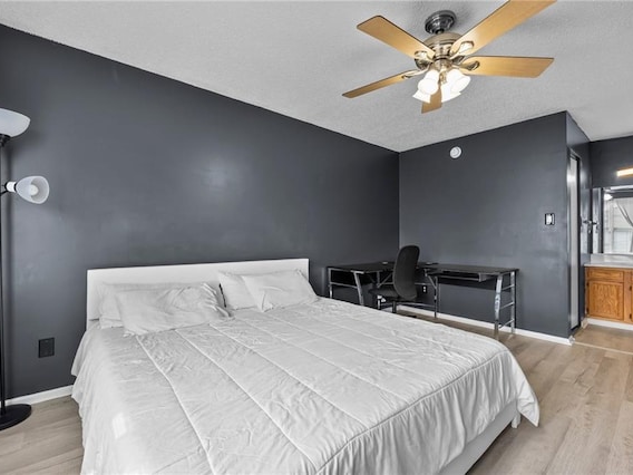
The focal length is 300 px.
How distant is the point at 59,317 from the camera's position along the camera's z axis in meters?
2.21

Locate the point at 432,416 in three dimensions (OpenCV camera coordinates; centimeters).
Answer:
(48, 74, 128)

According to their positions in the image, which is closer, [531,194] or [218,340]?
[218,340]

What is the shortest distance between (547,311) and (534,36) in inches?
116

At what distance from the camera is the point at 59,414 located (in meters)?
1.98

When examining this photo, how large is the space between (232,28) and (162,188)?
1.41m

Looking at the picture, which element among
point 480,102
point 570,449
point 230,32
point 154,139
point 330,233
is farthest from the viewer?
point 330,233

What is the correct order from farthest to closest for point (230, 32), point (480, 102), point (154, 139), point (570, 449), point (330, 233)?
point (330, 233)
point (480, 102)
point (154, 139)
point (230, 32)
point (570, 449)

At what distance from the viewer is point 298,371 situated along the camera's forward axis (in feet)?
4.68

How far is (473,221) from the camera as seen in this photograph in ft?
14.2

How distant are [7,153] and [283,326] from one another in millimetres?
2272

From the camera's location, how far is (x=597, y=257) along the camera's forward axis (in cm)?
466

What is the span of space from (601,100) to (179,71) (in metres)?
4.15

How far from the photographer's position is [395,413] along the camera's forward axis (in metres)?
1.15

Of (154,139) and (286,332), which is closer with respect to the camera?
(286,332)

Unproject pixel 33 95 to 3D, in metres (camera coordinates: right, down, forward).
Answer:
(-2.05, -1.03, 2.15)

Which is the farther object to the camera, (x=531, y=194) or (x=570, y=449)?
(x=531, y=194)

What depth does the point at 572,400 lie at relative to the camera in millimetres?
2295

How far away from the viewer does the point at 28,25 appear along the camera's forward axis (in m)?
2.05

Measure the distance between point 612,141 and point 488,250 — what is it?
8.09 feet

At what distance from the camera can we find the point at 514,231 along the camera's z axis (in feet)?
12.9

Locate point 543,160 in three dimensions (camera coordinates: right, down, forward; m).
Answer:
(2.66, -0.91, 3.66)

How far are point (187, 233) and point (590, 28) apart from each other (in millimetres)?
3427
